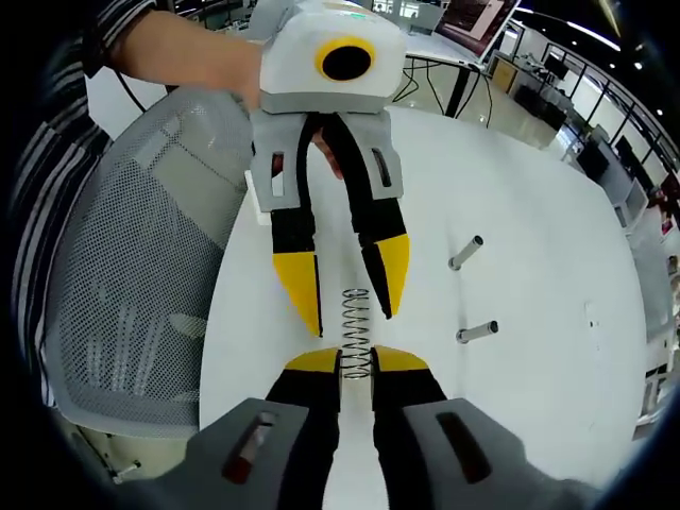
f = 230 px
camera depth of the surface at (x=183, y=387) (millimetres)	164
depth diff the surface at (x=232, y=128) - the surface at (x=347, y=411) (millimetres)	96
the surface at (x=316, y=219) distance from lens (millimetres)	263
nearer to lens (the surface at (x=291, y=236) / the surface at (x=411, y=278))	surface at (x=291, y=236)
